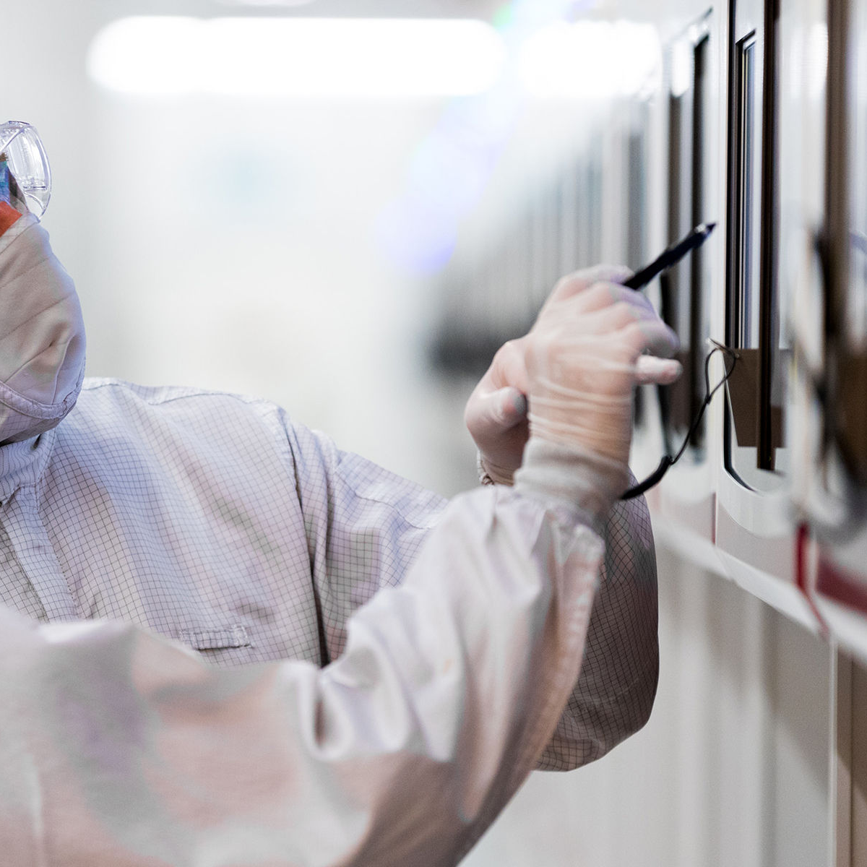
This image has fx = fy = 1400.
Compare the depth of point 66,513 and the black cable at 693,423; which is closer to the camera? Answer: black cable at 693,423
Estimate the distance between the camera and the latex glove at 512,381. I need it in centimetres. Just the number. Answer: 109.0
Tell me how far it is between the black cable at 693,423 and the latex glove at 512,381. I need it in centimetres. Just the number. Answer: 13.9
What depth would a depth sensor at the camera report for point 403,724 (centimetres)? Just the number. Answer: 85.6
Point 310,493 or point 501,669: which one is nearer the camera? Answer: point 501,669
Compute the norm of the vector from point 310,493 to point 403,724. I need it in centimetres. Just the number. Answer: 48.3
Compute the norm of the vector from point 501,669 to point 66,513. I need it in centimetres. Just the number. Answer: 52.4
